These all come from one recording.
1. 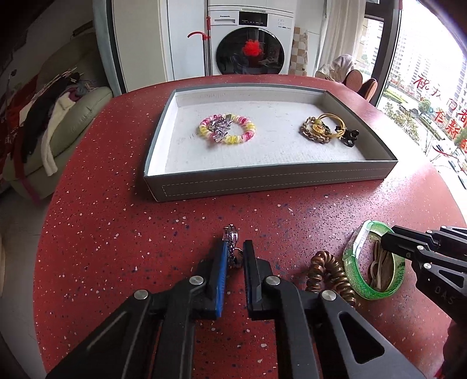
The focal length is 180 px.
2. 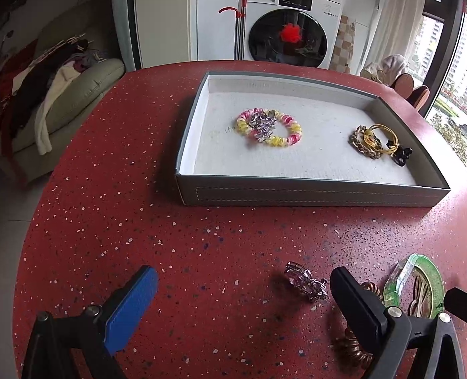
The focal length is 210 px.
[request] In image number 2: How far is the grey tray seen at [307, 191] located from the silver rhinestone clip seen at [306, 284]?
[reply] 6.5 centimeters
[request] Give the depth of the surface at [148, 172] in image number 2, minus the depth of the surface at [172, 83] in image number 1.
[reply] -19.1 centimeters
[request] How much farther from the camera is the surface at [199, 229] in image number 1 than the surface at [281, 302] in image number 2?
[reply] 3.1 centimeters
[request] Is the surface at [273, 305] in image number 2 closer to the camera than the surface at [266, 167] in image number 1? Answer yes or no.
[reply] Yes
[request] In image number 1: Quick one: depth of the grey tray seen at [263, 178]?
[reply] 14.9 centimeters
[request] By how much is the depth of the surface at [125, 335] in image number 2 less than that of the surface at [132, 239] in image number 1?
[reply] 7.3 centimeters
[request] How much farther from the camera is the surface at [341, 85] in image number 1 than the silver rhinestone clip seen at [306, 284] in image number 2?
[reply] 33.6 centimeters
